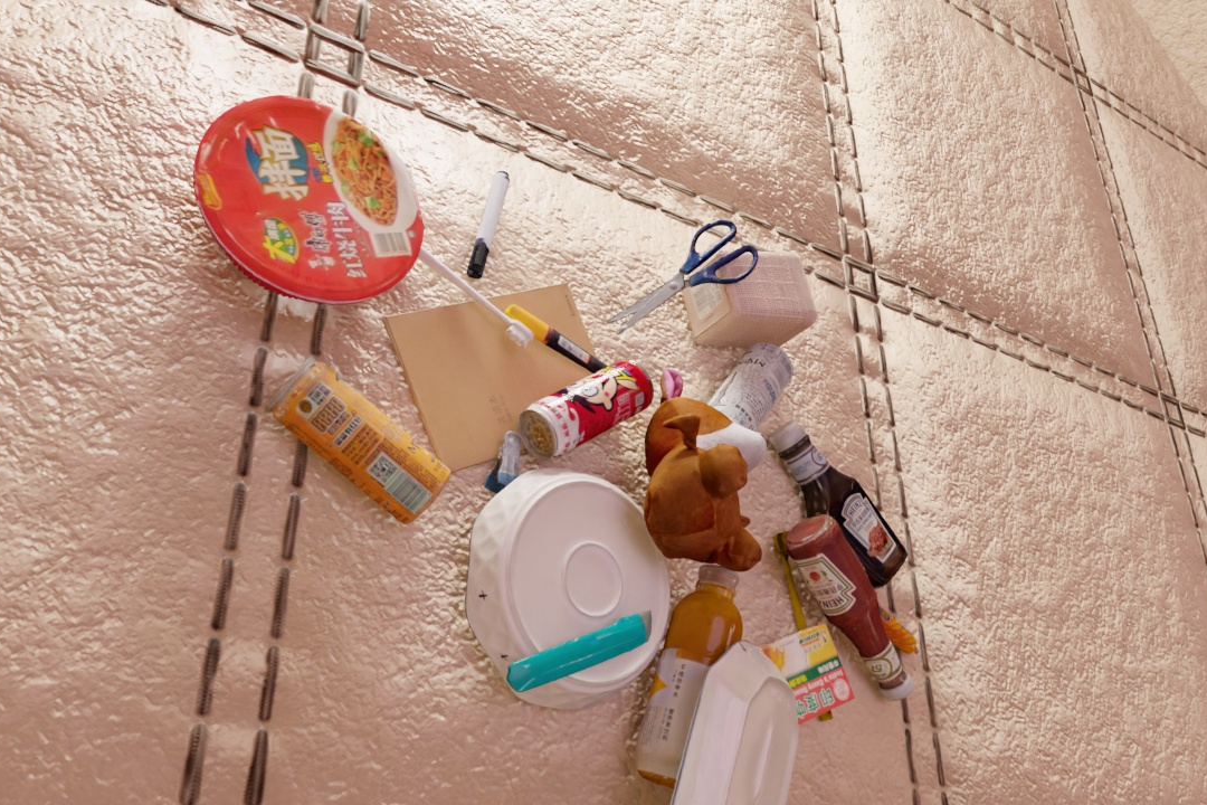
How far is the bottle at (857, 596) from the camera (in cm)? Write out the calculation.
Edge pixels: (800, 521), (904, 698)
True span: about 20.7 cm
Apparent span = sqrt((904 - 800)^2 + (698 - 521)^2) = 205 px
Focal length: about 1030 px
Distance = focal length * true span / apparent span = 1030 * 20.7 / 205 = 104.0 cm
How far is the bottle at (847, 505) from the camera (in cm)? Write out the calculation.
Edge pixels: (772, 436), (899, 569)
True span: about 19.9 cm
Apparent span = sqrt((899 - 772)^2 + (569 - 436)^2) = 184 px
Distance = focal length * true span / apparent span = 1030 * 19.9 / 184 = 111.4 cm
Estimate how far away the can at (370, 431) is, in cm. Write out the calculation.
Edge pixels: (286, 381), (431, 503)
True span: about 15.0 cm
Apparent span = sqrt((431 - 286)^2 + (503 - 381)^2) = 189 px
Distance = focal length * true span / apparent span = 1030 * 15.0 / 189 = 81.7 cm
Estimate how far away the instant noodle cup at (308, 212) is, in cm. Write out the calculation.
Edge pixels: (196, 199), (417, 199)
True span: about 18.5 cm
Apparent span = 417 - 196 = 221 px
Distance = focal length * true span / apparent span = 1030 * 18.5 / 221 = 86.2 cm
